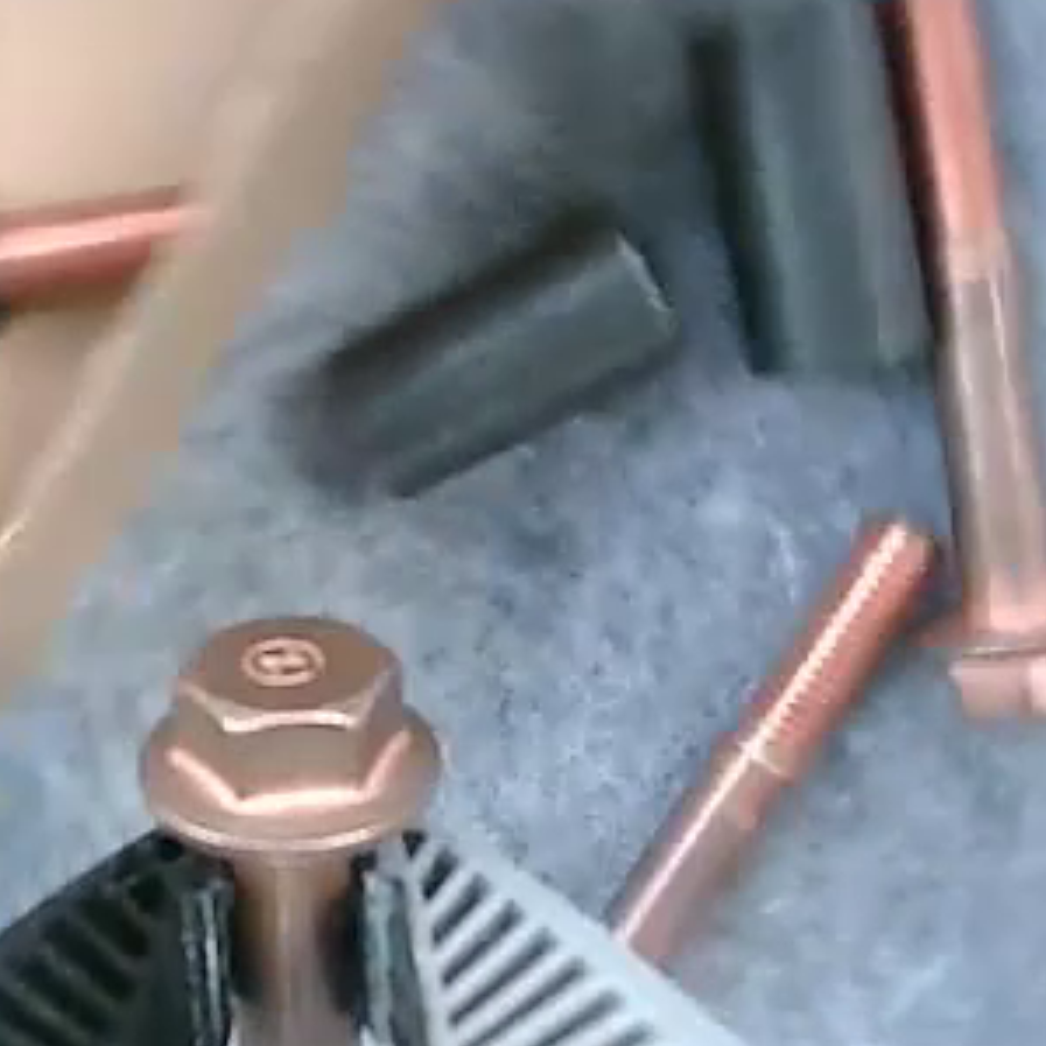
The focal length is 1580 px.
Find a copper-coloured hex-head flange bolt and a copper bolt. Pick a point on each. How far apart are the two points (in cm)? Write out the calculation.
Copper-coloured hex-head flange bolt: pixel (1019, 638), depth ≈ 16.0 cm
Copper bolt: pixel (862, 610), depth ≈ 16.7 cm
Difference in the image plane ≈ 1.4 cm
Depth difference = 16.7 - 16.0 = 0.7 cm
Straight-line distance = sqrt(difference in the image plane^2 + depth difference^2) = sqrt(1.4^2 + 0.7^2) = 1.6 cm
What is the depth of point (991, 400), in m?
0.16
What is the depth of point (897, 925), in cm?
18.2
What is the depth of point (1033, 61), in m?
0.16
